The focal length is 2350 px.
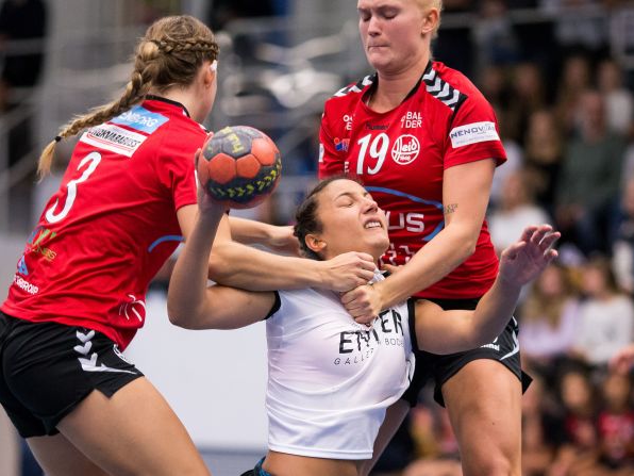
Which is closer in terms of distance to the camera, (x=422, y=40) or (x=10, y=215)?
(x=422, y=40)

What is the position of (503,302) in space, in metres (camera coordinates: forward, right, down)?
(8.52, 0.68, 0.24)

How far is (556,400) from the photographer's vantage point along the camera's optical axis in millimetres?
18027

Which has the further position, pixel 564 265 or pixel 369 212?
pixel 564 265

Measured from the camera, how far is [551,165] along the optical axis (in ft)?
67.4

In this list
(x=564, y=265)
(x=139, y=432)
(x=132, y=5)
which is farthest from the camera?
(x=132, y=5)

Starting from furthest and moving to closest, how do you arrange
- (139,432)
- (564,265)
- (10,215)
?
(10,215) → (564,265) → (139,432)

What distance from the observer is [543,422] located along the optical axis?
18.0 meters

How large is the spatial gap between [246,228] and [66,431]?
1.90m

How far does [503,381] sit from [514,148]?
11.2 metres

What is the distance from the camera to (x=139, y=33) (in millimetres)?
25114

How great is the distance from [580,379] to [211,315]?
9772 mm

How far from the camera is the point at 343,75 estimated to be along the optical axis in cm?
2325

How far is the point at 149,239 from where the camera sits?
8.75 meters

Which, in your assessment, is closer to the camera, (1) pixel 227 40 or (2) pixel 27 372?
(2) pixel 27 372

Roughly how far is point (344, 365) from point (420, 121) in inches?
56.4

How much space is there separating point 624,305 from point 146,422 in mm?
10480

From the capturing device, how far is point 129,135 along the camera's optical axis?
28.9 feet

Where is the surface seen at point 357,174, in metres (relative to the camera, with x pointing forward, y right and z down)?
(9.88, 0.17, -0.27)

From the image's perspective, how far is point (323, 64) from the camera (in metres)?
24.0

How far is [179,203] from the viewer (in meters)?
8.33

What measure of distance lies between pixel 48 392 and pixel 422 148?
2.10 m

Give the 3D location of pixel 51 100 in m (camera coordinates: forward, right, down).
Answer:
(24.61, -2.79, -1.44)
